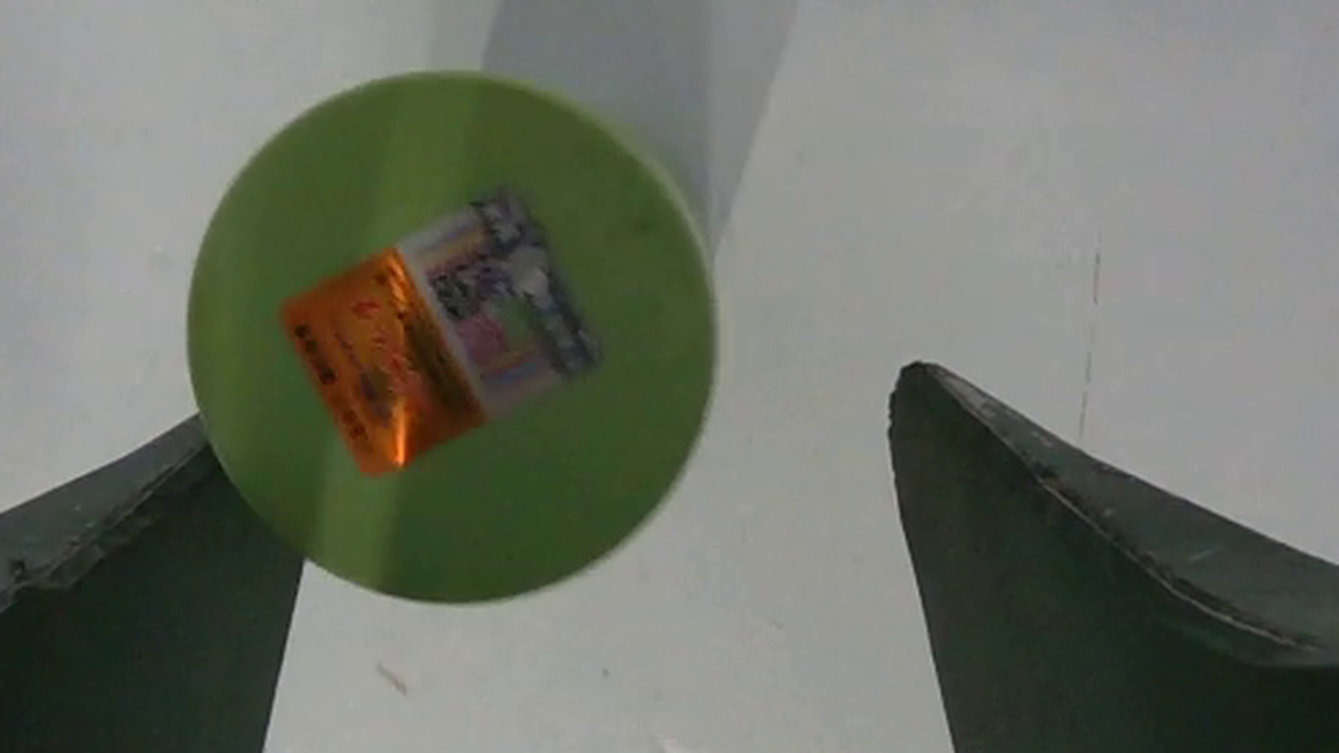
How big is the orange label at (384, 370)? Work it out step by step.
True size ≈ 1.8 cm
Opposite edges: (335, 278), (427, 449)
Apparent size = √((427 − 335)² + (449 − 278)²) = 194 px
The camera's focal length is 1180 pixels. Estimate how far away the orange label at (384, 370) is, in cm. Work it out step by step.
Depth = focal length × true size / apparent size = 1180 × 1.8 / 194 = 10.9 cm
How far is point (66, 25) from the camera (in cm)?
21.6
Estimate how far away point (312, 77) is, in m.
0.213
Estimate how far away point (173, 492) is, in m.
0.102
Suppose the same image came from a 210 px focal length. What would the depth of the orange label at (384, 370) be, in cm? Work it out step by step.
Depth = focal length × true size / apparent size = 210 × 1.8 / 194 = 1.9 cm
